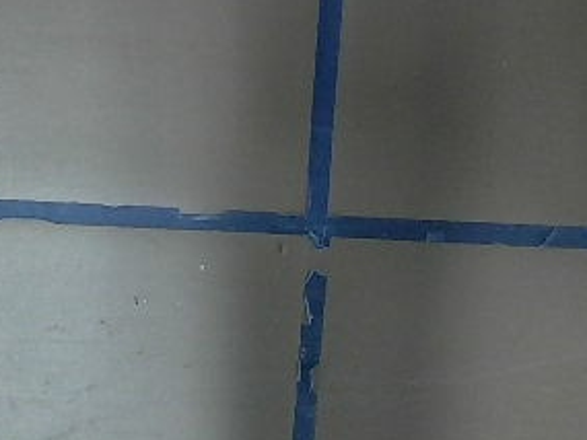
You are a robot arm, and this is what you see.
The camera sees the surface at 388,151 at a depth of 0.434 meters.
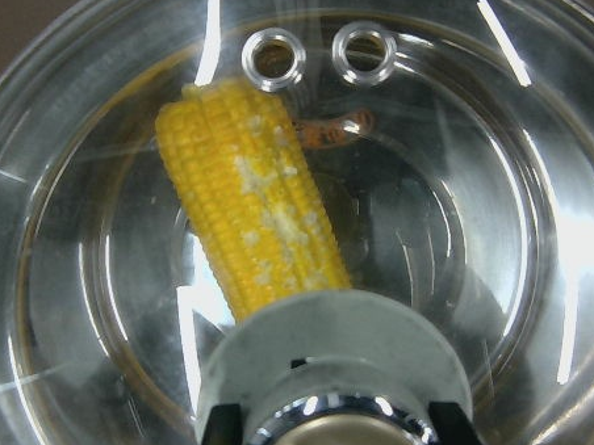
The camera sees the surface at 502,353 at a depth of 0.273 meters.
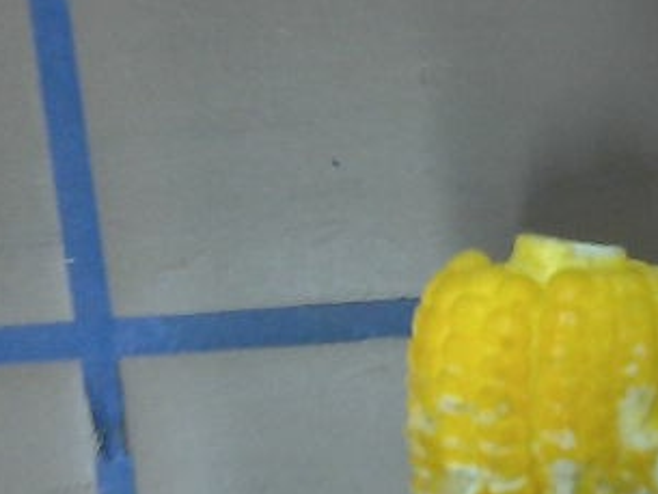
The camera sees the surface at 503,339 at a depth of 0.149 meters.
